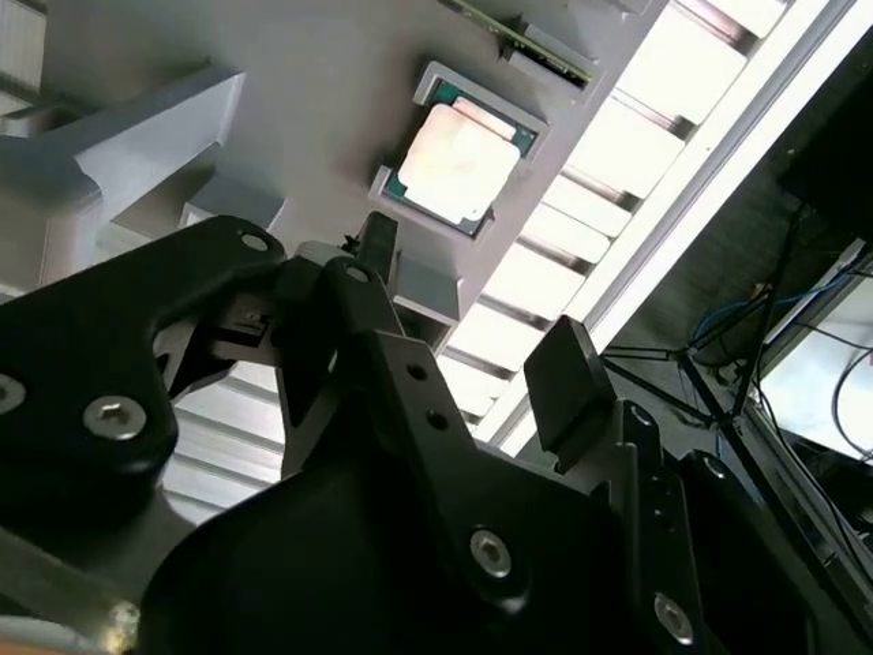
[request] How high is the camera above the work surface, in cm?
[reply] About 24.8 cm.
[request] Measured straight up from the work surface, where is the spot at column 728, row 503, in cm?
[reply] About 18.7 cm.
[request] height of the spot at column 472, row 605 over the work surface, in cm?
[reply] About 21.8 cm.
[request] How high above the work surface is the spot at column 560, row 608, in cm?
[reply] About 21.5 cm.
